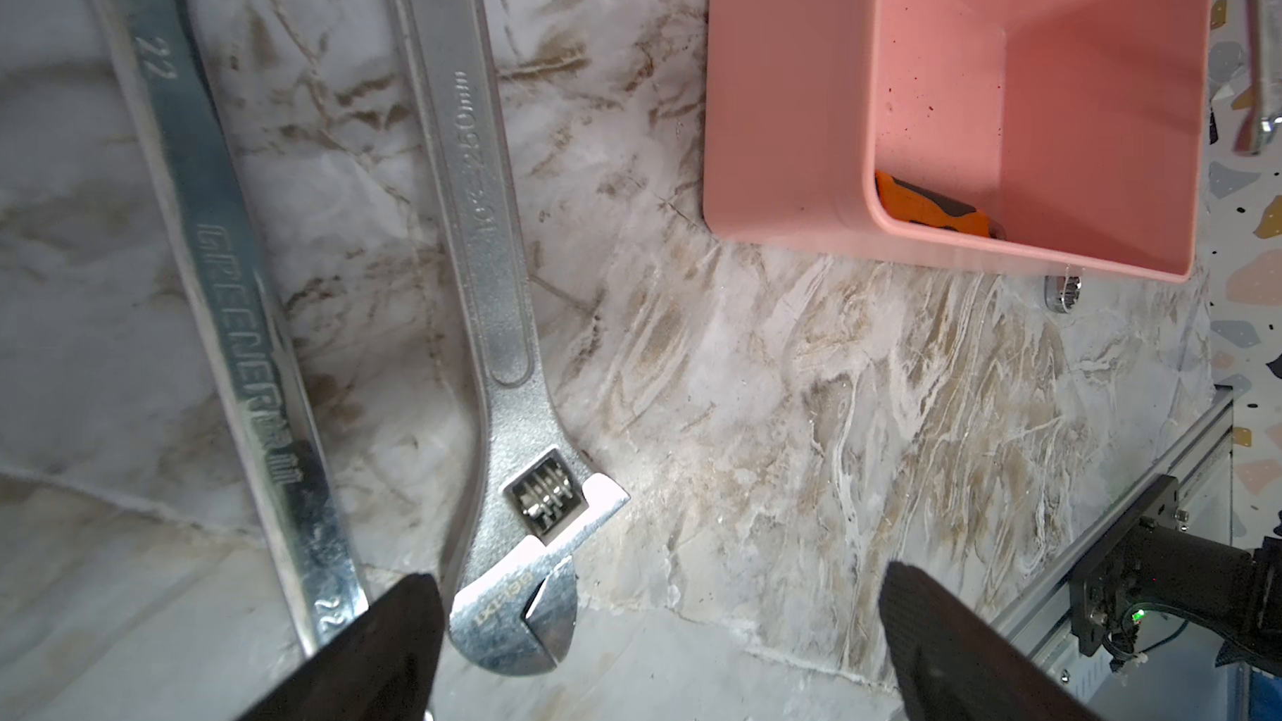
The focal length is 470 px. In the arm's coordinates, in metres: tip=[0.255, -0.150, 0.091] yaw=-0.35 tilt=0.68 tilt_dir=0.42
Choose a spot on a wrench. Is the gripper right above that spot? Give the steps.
Wrench: at (541, 500)
Spot straight below the gripper: (560, 488)
Offset right in the image ≈ -0.006 m
Offset up in the image ≈ -0.003 m
Image right, in the arm's axes = (cos(yaw), sin(yaw)) = (cos(-0.35), sin(-0.35)) = (0.939, -0.343)
Image up, in the arm's axes = (-sin(yaw), cos(yaw)) = (0.343, 0.939)
Move = offset right × image right + offset up × image up = -0.006 × (0.939, -0.343) + (-0.003) × (0.343, 0.939) = (-0.007, -0.001) m
Target = tip + move = (0.255, -0.150) + (-0.007, -0.001) = (0.248, -0.151) m
Distance to move = √((-0.007)² + (-0.001)²) = 0.007 m
Lined up (within 0.02 m)? 0.007 < 0.02, so yes
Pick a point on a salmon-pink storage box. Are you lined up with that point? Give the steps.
Salmon-pink storage box: at (959, 36)
Spot straight below the gripper: (560, 488)
Offset right in the image ≈ 0.223 m
Offset up in the image ≈ 0.193 m
Image right, in the arm's axes = (cos(yaw), sin(yaw)) = (cos(-0.35), sin(-0.35)) = (0.939, -0.343)
Image up, in the arm's axes = (-sin(yaw), cos(yaw)) = (0.343, 0.939)
Move = offset right × image right + offset up × image up = 0.223 × (0.939, -0.343) + 0.193 × (0.343, 0.939) = (0.276, 0.105) m
Target = tip + move = (0.255, -0.150) + (0.276, 0.105) = (0.531, -0.045) m
Distance to move = √(0.276² + 0.105²) = 0.295 m
Lined up (within 0.02 m)? 0.295 ≥ 0.02, so no
